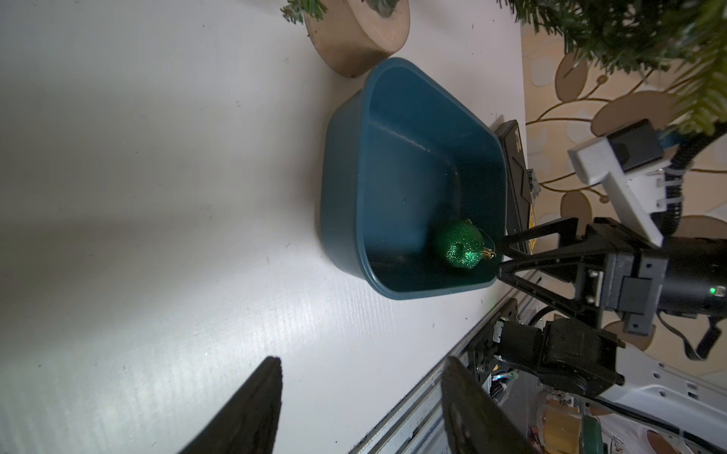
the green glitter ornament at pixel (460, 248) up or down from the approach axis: down
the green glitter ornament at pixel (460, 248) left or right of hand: right
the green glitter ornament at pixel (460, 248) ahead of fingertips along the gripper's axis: 0.18 m
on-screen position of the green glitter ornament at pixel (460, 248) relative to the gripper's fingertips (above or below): above
